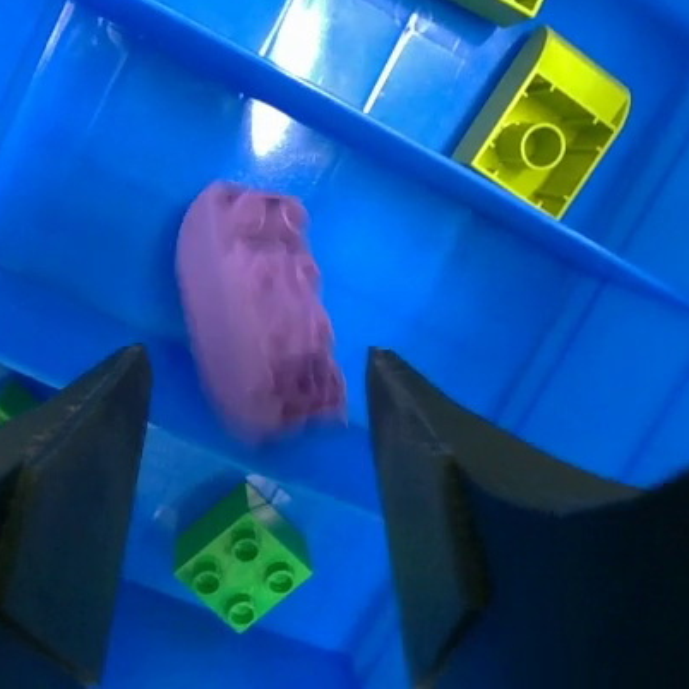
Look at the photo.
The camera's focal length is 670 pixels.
- Give the lateral move that would center the gripper on the green brick near column 242, row 559. Measure in mm.
- 7 mm to the left
- How far from the camera would you say the green brick near column 242, row 559 is? Measure in mm.
- 205 mm
- What's the camera depth reading for the blue tray near column 86, row 41? Measure in mm.
- 185 mm
- Gripper aimed at the blue tray near column 86, row 41, within 30 mm?
- No
